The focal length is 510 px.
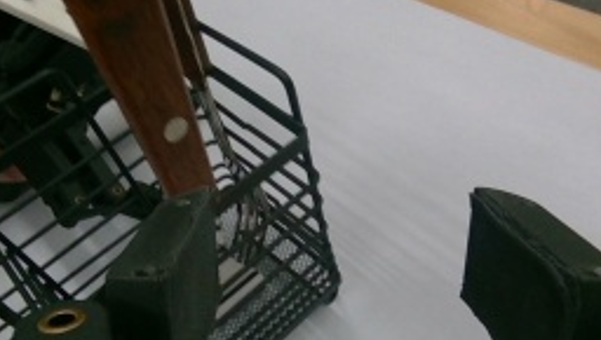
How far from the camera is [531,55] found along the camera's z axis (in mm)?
363

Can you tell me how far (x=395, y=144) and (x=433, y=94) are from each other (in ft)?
0.171

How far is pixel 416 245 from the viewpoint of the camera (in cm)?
27.6

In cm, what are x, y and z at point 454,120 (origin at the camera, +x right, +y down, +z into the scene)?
(10.0, -3.2, 33.3)

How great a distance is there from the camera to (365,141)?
33.2 centimetres

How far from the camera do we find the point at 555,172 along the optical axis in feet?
0.966

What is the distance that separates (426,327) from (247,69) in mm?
241

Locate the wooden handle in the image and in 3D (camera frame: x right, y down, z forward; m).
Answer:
(120,43), at (-0.032, -0.023, 0.093)

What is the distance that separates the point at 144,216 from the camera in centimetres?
28.7

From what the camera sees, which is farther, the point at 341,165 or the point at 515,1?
the point at 515,1

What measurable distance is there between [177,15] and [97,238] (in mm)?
187

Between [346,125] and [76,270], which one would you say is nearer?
[76,270]

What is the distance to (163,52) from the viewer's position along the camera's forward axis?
99 millimetres

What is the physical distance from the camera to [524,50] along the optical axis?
1.204 ft

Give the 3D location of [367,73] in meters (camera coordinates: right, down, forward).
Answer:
(0.049, -0.070, 0.376)

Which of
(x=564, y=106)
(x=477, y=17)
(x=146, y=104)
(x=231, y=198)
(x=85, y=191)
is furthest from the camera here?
(x=477, y=17)

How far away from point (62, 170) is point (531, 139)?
27.0 centimetres

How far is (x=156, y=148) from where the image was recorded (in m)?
0.115
